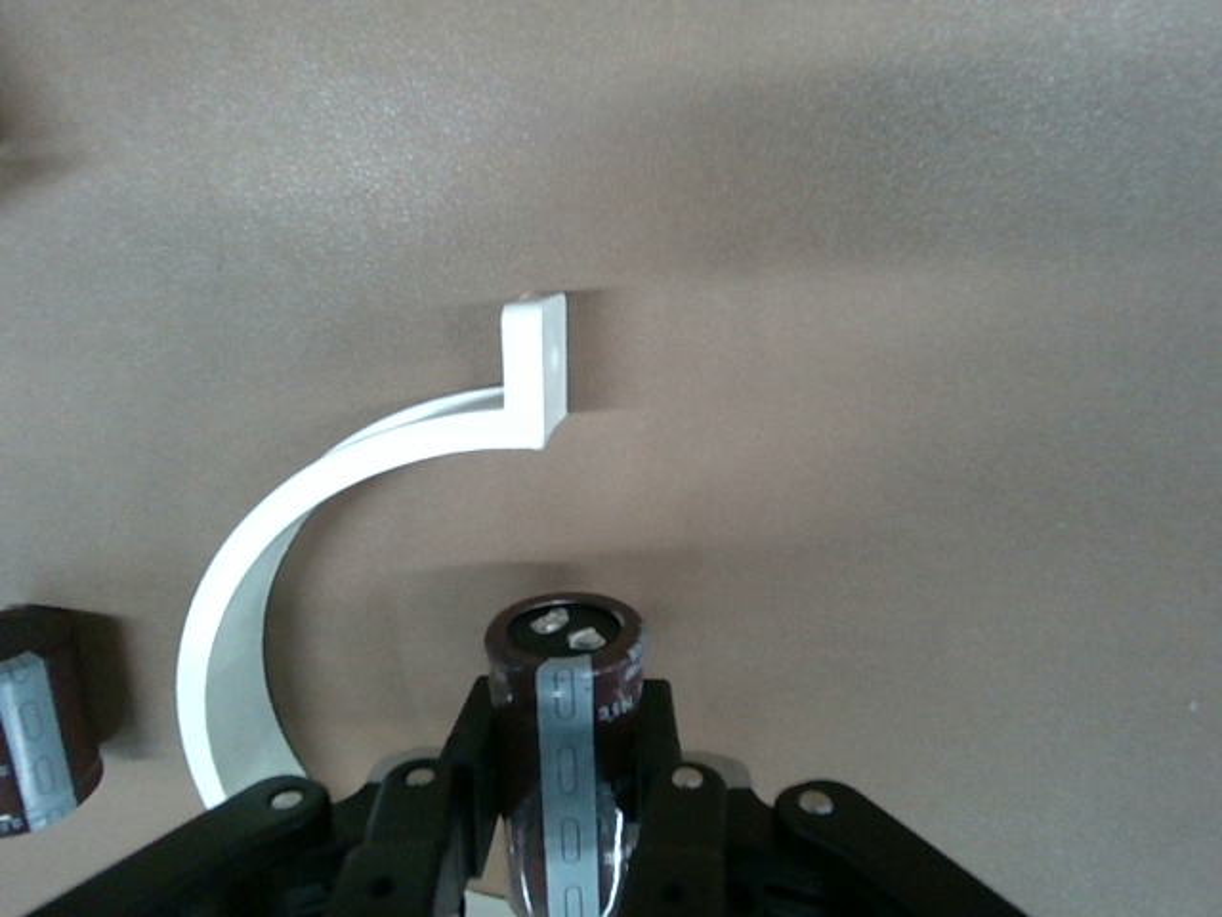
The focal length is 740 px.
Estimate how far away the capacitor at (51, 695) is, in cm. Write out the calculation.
Actual span ~ 5.2 cm
Edges: (51, 608), (51, 824)
Apparent span = 824 - 608 = 216 px
Distance from the camera = focal length * actual span / apparent span = 740 * 5.2 / 216 = 17.8 cm
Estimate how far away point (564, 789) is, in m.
0.135
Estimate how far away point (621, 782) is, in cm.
13.9
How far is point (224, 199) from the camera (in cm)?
14.6
